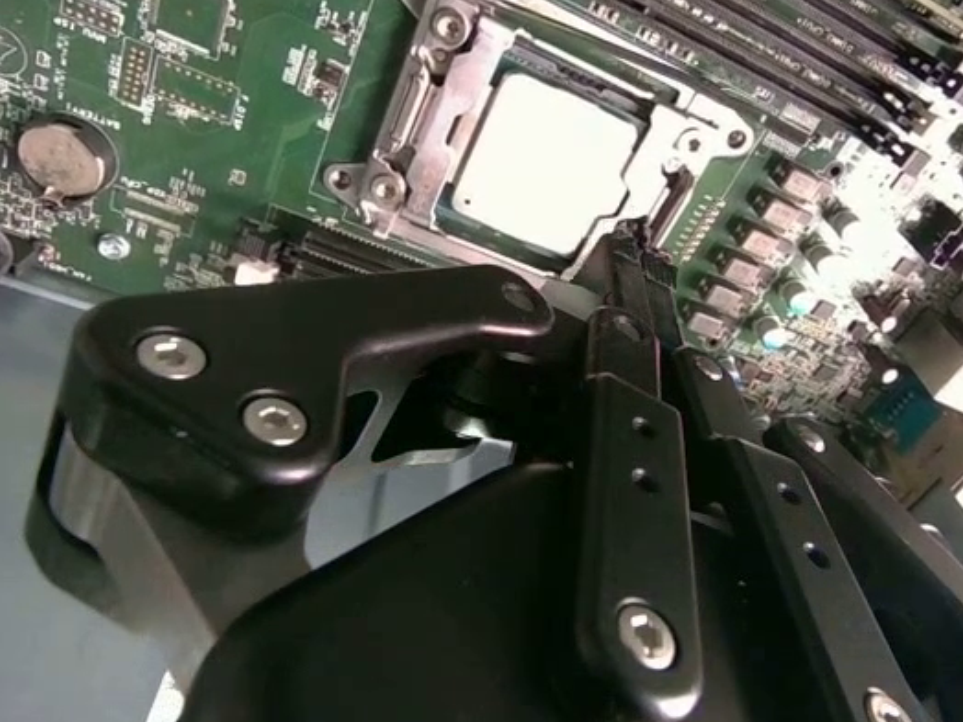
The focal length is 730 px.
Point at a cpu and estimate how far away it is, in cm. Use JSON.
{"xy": [541, 162], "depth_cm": 19.3}
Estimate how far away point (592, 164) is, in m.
0.195
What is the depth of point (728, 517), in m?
0.092
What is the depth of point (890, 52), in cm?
18.8
